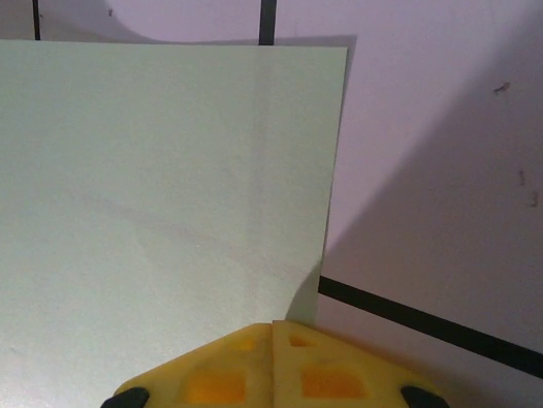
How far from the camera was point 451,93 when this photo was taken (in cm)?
6.4

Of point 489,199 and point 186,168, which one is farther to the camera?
point 186,168

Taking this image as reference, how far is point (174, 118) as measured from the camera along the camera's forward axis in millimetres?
103

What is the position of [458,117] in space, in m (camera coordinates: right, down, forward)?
(0.030, -0.014, 0.064)

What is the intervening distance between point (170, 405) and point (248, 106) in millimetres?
59

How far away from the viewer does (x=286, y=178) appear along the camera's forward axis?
3.39 inches

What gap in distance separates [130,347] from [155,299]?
0.087 feet

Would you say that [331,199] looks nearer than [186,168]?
Yes

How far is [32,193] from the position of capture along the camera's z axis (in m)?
0.161

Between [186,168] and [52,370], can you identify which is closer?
[186,168]

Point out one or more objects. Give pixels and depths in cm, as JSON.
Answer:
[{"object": "sheet", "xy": [119, 200], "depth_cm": 12.5}]

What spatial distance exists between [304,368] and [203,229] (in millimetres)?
46

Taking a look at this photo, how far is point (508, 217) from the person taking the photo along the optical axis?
63 mm

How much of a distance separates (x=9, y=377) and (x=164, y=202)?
17.8 cm

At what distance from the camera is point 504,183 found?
62mm

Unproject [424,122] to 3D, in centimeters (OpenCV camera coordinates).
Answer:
(2.5, -1.4, 6.8)

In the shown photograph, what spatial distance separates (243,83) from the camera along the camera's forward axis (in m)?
0.088

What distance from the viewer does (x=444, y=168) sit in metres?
0.067
